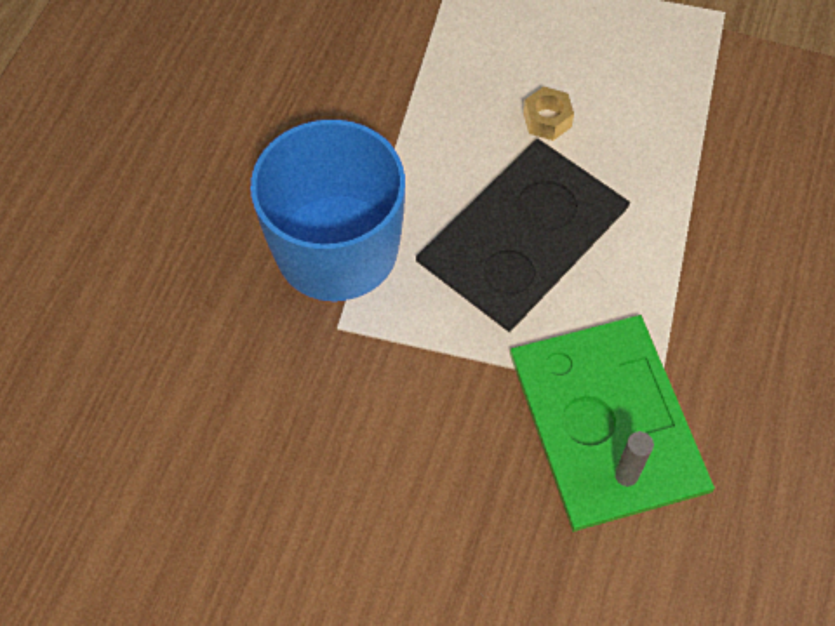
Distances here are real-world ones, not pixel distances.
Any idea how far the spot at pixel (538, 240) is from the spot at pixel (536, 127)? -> 94 mm
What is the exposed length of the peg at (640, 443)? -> 53 mm
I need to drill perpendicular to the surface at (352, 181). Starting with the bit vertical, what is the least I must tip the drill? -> 84°
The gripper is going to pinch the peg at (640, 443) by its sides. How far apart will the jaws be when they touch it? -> 15 mm
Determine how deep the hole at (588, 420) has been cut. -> 7 mm
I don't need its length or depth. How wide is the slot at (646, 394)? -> 20 mm
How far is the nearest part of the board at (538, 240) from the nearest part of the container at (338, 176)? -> 12 mm
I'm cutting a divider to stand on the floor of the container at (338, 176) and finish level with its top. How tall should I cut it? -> 76 mm
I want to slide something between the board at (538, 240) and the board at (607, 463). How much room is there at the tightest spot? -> 15 mm
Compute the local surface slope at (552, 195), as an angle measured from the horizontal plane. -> 1°
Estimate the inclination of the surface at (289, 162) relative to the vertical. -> 3°
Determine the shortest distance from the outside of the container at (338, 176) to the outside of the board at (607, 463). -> 98 mm
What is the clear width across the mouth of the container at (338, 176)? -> 91 mm
